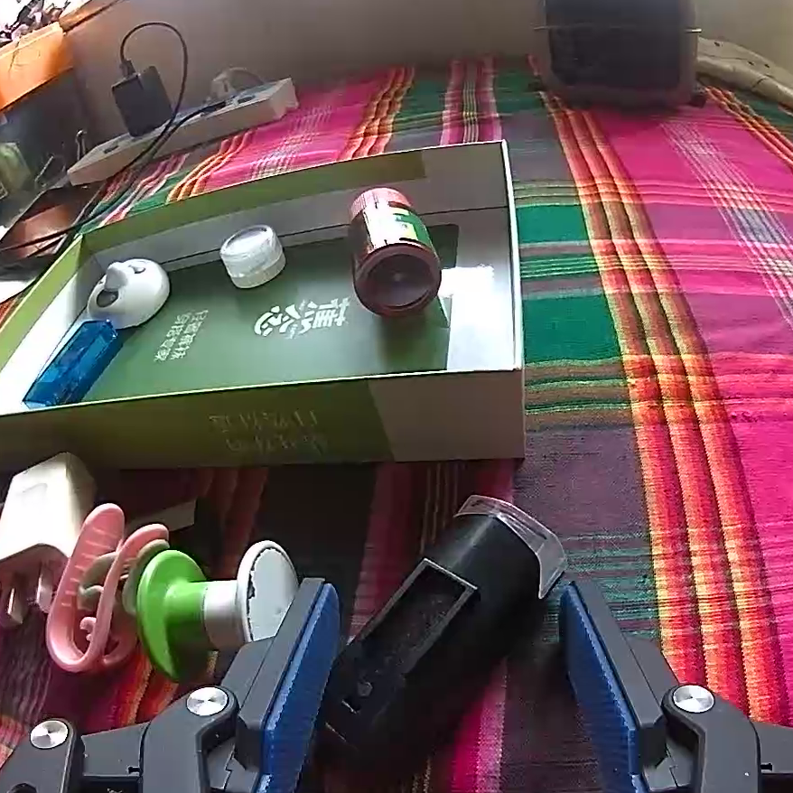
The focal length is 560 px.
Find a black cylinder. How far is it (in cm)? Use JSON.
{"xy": [439, 634], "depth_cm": 10.8}
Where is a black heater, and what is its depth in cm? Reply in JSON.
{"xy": [615, 20], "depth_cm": 27.8}
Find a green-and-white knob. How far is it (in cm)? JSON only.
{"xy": [204, 602], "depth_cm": 11.4}
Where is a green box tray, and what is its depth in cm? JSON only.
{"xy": [267, 426], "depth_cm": 15.1}
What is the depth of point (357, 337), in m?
0.199
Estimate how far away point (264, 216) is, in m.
0.246
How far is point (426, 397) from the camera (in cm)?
14.0
